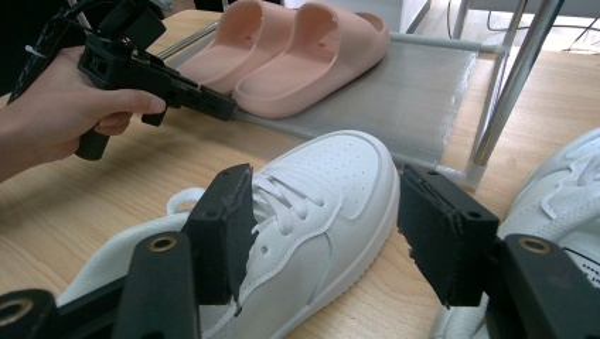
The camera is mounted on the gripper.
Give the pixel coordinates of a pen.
No pen in view, so I can't say.
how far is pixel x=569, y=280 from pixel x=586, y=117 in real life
34.7 cm
